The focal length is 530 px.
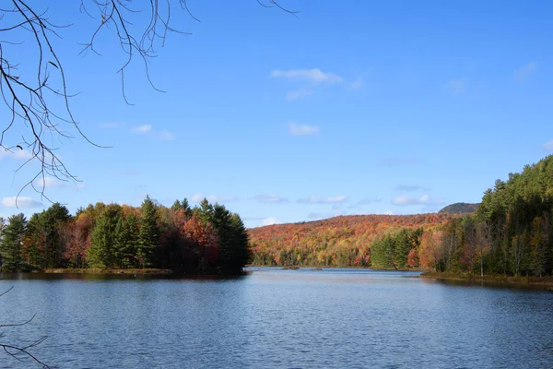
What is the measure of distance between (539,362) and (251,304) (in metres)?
28.8

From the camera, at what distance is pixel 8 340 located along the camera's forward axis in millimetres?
29031

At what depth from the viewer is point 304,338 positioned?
104ft

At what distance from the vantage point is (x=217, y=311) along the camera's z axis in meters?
44.9

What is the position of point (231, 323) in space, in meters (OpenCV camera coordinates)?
(-3.21, 9.97, 37.88)

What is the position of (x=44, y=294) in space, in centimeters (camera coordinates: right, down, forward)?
(-2476, 1176, 5628)

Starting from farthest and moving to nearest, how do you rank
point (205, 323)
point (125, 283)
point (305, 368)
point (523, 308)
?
point (125, 283) → point (523, 308) → point (205, 323) → point (305, 368)

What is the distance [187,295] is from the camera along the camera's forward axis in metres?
58.4

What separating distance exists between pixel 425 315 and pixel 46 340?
99.0ft

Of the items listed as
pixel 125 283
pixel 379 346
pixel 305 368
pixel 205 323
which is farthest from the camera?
pixel 125 283

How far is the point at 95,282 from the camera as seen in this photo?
77375mm

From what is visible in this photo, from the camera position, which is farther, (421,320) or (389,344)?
(421,320)

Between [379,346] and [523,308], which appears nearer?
[379,346]

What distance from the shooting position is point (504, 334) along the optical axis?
35188 millimetres

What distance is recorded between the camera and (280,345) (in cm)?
2911

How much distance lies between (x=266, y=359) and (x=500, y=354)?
501 inches

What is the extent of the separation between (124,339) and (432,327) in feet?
70.7

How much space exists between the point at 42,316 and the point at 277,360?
2227cm

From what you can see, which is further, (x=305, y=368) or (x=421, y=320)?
(x=421, y=320)

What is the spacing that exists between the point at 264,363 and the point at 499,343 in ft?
50.8

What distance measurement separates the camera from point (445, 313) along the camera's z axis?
46469 millimetres

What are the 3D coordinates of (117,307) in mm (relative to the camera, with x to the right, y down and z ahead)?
(-13906, 10762, 46094)

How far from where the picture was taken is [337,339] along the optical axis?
102 feet
